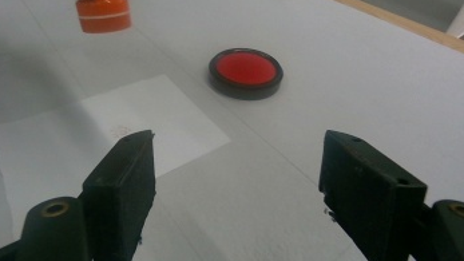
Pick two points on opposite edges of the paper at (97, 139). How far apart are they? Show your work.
True size ≈ 14.4 cm
Edges: (4, 180), (189, 100)
Size in the image = √((189 − 4)² + (180 − 100)²) = 202 px
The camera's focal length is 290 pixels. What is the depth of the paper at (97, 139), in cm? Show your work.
Distance = focal length × true size ÷ size in the image = 290 × 14.4 ÷ 202 = 20.7 cm
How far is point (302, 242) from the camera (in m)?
0.166
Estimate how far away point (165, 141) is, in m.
0.216
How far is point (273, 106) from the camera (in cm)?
25.1
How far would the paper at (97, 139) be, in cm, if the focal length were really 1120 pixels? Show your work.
Distance = focal length × true size ÷ size in the image = 1120 × 14.4 ÷ 202 = 79.8 cm
